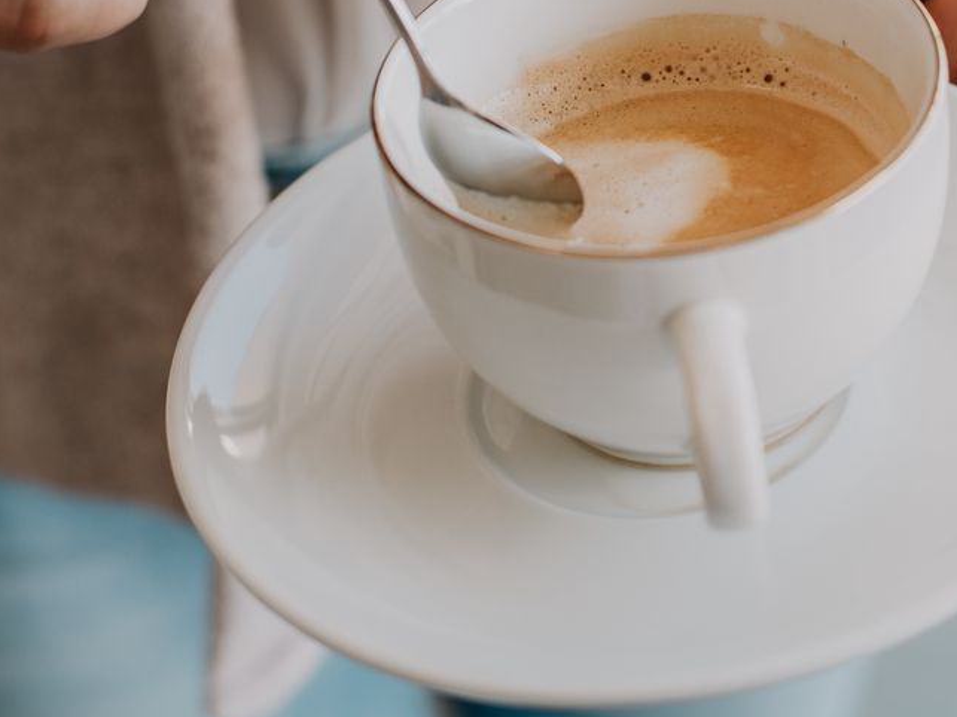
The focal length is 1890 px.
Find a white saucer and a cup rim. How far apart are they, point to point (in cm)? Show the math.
White saucer: pixel (625, 564), depth ~ 30.0 cm
Cup rim: pixel (706, 241), depth ~ 28.7 cm
Offset across the image ~ 5.3 cm
Depth offset = 30.0 - 28.7 = 1.3 cm
Straight-line distance = sqrt(offset across the image**2 + depth offset**2) = sqrt(5.3**2 + 1.3**2) = 5.5 cm
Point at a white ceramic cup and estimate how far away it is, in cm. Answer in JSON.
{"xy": [674, 301], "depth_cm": 28.0}
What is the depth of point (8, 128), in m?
0.43
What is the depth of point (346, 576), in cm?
29.6
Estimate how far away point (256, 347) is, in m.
0.34
